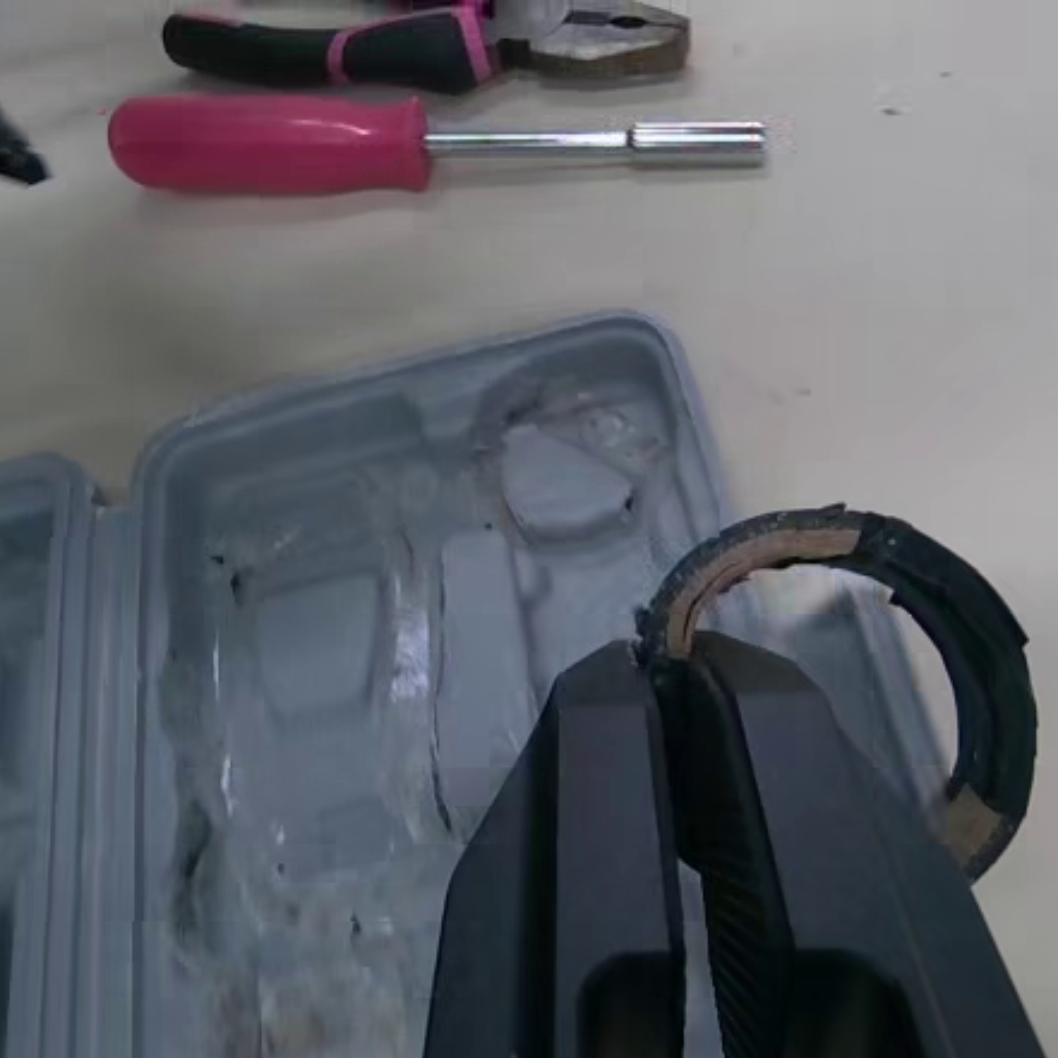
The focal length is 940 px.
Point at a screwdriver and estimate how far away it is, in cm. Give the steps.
Position in the image: (260, 145)
Opposite edges: (111, 143), (764, 143)
Span in pixels = 764 − 111 = 653 px
Physical span ≈ 17.4 cm
Distance = focal length × physical span / span in pixels = 940 × 17.4 / 653 = 25.0 cm
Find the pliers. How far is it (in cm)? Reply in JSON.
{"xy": [452, 49], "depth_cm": 25.9}
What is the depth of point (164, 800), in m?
0.171
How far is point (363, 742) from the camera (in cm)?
18.4
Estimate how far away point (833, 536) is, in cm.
9.4
